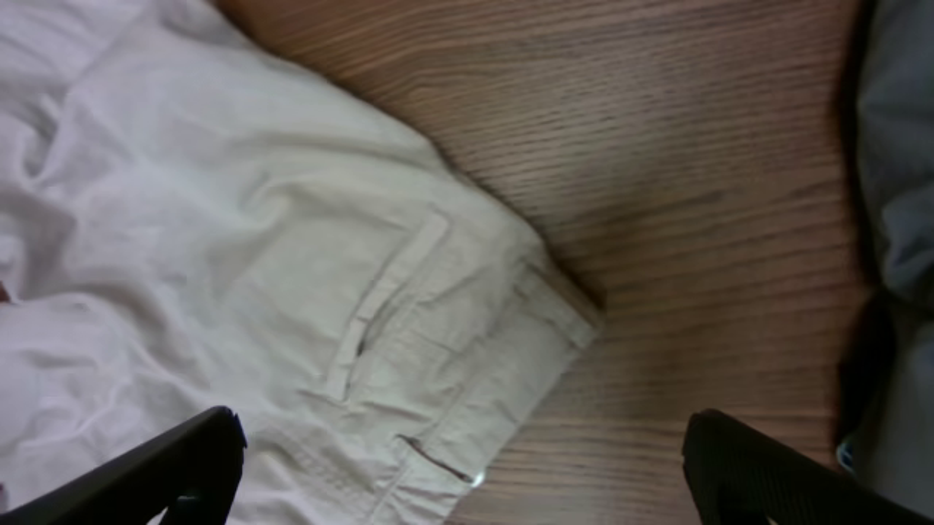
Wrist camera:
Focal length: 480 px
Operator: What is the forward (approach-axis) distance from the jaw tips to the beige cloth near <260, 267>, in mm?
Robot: 209 mm
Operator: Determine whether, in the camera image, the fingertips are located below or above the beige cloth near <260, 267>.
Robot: below
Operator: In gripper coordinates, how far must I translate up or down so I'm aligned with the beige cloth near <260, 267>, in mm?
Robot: 62 mm down
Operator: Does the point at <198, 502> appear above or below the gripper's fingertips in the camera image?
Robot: below
